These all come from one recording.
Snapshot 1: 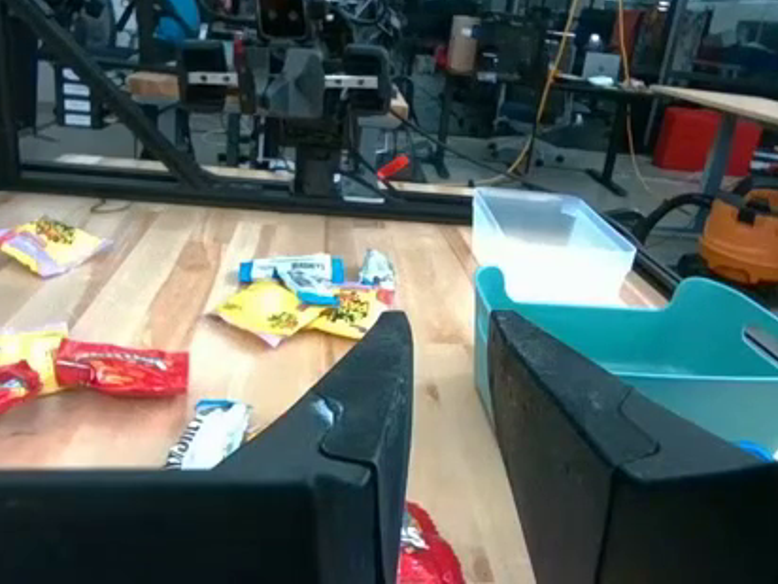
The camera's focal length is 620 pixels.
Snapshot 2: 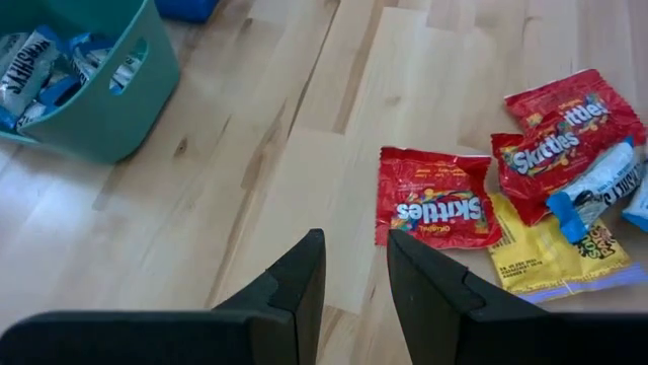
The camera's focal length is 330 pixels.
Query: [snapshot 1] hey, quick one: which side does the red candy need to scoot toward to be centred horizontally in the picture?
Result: right
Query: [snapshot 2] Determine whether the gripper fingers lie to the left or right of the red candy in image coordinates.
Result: left
